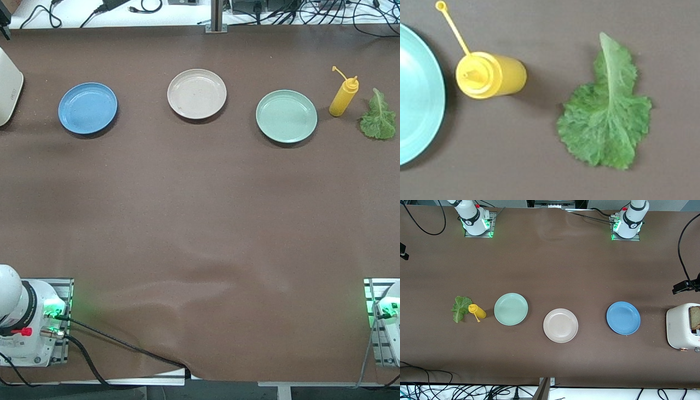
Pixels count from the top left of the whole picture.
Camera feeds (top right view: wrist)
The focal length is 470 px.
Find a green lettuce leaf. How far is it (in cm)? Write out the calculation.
Location: (607, 112)
Opposite edges: (584, 161), (634, 63)
Size in the image = sqrt((634 - 584)**2 + (161 - 63)**2) = 110 px
Actual size ~ 14.4 cm
Distance = focal length * actual size / size in the image = 470 * 14.4 / 110 = 61.5 cm
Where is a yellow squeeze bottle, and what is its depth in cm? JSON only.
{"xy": [493, 75], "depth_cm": 46.9}
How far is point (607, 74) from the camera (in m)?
0.603
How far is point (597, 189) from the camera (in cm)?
63.5
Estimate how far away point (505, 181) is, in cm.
63.5
